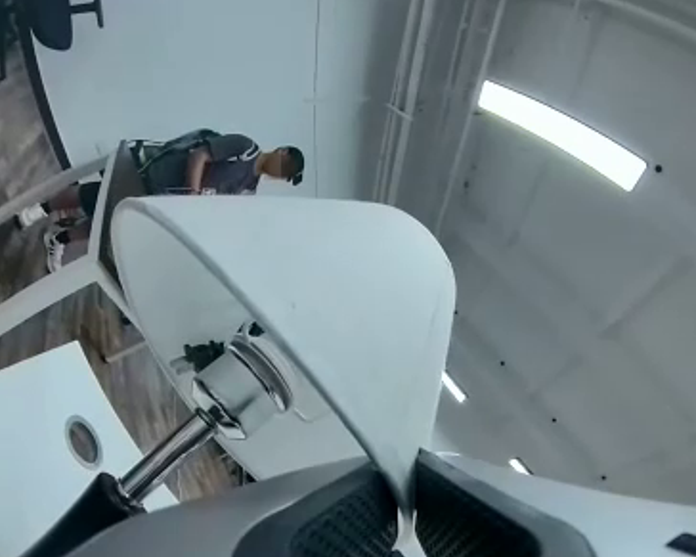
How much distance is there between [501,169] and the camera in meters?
2.720

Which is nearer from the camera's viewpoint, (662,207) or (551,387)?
(662,207)

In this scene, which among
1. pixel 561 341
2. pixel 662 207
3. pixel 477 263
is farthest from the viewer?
pixel 477 263

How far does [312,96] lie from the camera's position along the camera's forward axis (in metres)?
2.477

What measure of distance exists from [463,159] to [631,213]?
194.4cm

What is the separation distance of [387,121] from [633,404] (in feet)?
12.566

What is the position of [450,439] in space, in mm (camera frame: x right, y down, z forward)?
(1586, 2592, 4003)

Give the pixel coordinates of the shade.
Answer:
[301,316]

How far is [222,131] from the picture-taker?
7.657 ft

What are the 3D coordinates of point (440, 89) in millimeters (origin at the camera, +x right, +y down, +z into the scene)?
(860, -1936, 2566)

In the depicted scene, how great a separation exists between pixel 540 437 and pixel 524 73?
442.9cm

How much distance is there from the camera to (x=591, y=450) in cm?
240.3

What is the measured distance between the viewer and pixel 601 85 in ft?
4.969

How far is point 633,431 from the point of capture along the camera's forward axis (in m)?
1.899

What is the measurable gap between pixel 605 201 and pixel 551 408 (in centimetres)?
262.3

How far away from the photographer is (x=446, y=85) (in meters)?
2.373

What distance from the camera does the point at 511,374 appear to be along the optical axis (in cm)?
338.4

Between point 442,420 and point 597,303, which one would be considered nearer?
point 597,303
